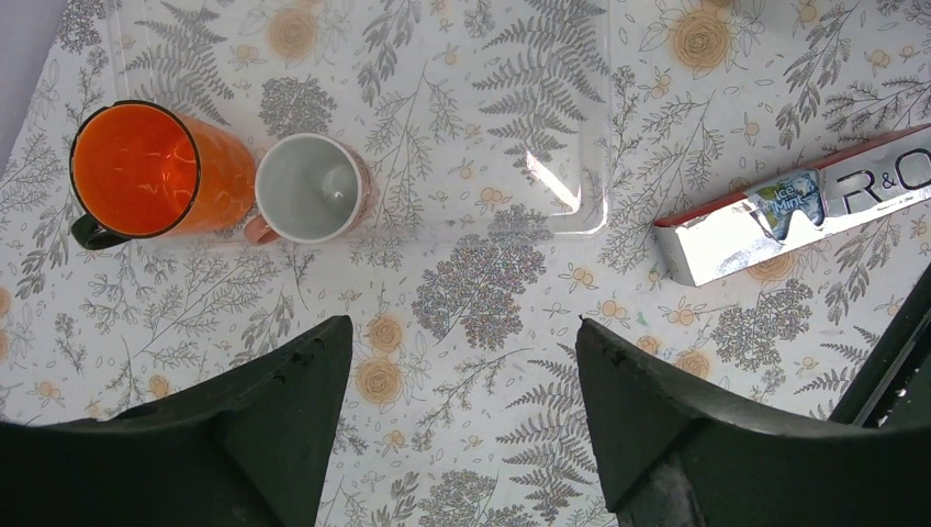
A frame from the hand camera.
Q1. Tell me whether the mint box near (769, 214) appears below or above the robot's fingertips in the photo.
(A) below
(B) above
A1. (B)

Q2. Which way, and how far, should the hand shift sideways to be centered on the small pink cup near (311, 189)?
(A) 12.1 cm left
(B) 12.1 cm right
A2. (A)

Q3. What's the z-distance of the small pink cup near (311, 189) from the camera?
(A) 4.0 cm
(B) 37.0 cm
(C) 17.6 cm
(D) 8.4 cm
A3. (B)

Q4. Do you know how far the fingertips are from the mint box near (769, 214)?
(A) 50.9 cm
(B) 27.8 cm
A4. (B)

